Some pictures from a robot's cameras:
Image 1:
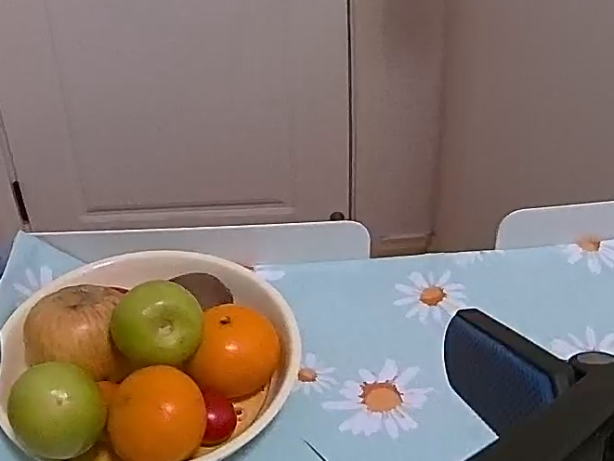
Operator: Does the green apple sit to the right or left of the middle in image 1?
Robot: left
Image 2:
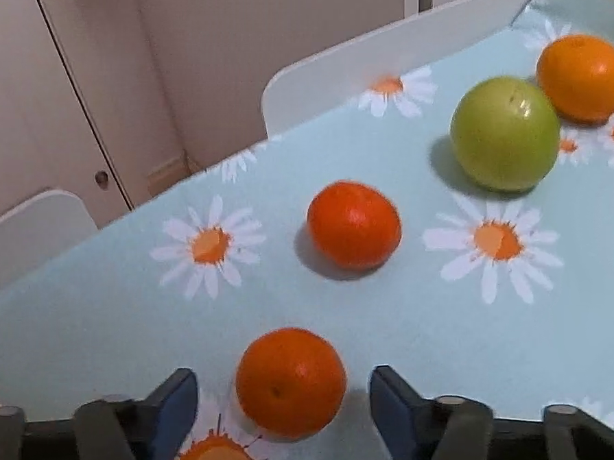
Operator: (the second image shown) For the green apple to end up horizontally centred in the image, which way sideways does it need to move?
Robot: left
